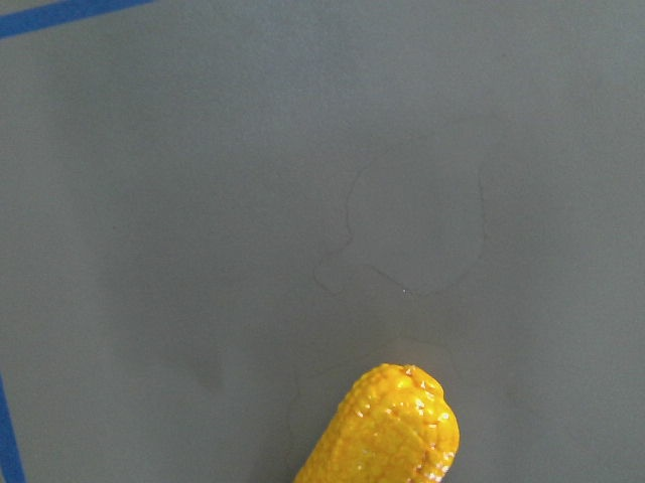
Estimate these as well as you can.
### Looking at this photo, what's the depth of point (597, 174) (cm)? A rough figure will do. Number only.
21

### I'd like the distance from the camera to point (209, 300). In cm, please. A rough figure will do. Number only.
21

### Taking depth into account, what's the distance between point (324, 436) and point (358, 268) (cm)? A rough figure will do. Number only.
7

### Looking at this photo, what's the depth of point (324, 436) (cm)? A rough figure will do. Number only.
19

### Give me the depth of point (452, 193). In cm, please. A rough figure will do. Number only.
21

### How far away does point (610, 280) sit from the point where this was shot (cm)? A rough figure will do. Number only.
21

